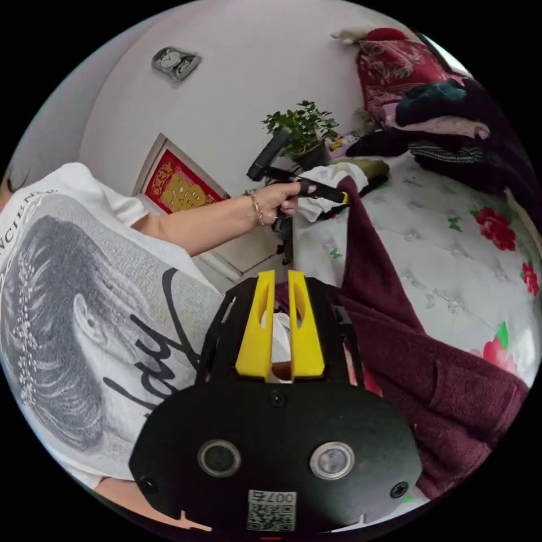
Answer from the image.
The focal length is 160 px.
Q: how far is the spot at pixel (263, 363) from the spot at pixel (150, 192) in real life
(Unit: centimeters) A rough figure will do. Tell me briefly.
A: The distance from the spot at pixel (150, 192) to the spot at pixel (263, 363) is 236 cm.
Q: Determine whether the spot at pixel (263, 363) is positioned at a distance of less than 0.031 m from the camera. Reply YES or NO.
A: NO.
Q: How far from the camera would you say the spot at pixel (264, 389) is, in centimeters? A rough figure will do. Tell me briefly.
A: In camera coordinates, the spot at pixel (264, 389) has a depth of 5 cm.
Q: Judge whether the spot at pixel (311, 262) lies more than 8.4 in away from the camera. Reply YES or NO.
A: YES.
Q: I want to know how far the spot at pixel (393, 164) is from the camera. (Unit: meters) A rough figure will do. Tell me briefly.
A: Seen from the camera, the spot at pixel (393, 164) lies at a depth of 0.46 m.
